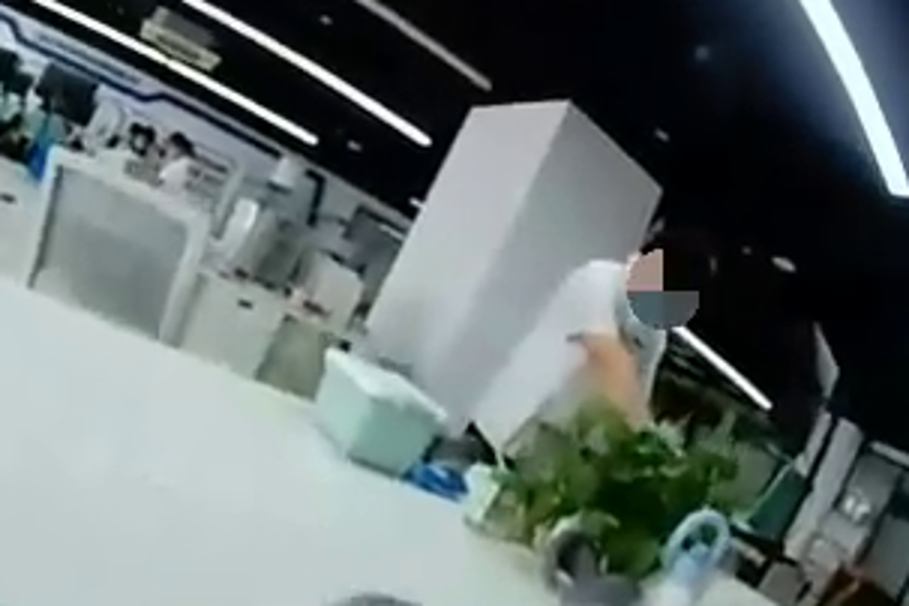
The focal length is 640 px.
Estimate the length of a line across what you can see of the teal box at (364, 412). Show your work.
Physical size ~ 24.1 cm
Edges: (315, 392), (433, 442)
Size in pixels = sqrt((433 - 315)**2 + (442 - 392)**2) = 128 px
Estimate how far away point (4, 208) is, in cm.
232.5
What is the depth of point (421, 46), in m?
4.136
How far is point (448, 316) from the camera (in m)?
3.728
